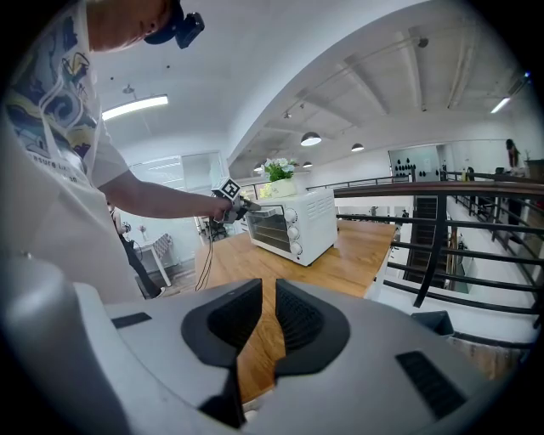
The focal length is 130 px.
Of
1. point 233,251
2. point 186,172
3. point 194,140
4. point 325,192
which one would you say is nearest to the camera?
point 325,192

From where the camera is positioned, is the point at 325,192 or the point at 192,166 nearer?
the point at 325,192

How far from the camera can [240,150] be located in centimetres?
279.1

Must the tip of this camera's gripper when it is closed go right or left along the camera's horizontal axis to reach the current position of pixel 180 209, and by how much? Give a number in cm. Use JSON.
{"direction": "left", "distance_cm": 29.2}

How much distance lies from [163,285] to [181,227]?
1.390 m

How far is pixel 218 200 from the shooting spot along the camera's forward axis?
1.417ft

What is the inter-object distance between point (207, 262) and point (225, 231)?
12.029 feet

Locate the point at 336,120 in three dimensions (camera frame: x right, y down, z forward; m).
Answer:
(2.199, -3.322, 3.579)

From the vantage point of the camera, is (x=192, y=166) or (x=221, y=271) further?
(x=192, y=166)

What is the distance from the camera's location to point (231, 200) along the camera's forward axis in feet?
1.413

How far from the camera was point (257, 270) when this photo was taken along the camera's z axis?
20.62 inches

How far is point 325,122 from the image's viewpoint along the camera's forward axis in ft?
12.473

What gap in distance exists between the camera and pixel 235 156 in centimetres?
313.8

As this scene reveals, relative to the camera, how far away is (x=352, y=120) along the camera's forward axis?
342.7cm

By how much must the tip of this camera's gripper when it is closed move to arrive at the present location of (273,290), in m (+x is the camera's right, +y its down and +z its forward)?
(0.008, 0.198, 0.288)

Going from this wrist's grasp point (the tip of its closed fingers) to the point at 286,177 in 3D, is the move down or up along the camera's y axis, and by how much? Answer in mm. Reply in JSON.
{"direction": "up", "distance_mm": 220}

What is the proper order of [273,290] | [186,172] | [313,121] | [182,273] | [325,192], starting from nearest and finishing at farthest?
[273,290] → [325,192] → [182,273] → [186,172] → [313,121]

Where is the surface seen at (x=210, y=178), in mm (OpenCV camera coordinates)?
(-1810, -1063, 3413)

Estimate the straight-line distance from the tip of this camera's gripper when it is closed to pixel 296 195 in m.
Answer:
0.417

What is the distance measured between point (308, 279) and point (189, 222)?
124.59 inches

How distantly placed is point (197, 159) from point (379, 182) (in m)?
6.288

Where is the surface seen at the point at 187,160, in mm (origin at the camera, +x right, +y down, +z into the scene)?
(-2203, -1429, 2789)

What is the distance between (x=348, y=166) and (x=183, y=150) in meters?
5.942

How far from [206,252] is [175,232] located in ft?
8.157

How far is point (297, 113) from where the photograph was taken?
3.237 metres

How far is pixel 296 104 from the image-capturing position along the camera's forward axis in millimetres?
2746

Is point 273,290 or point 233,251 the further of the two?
point 233,251
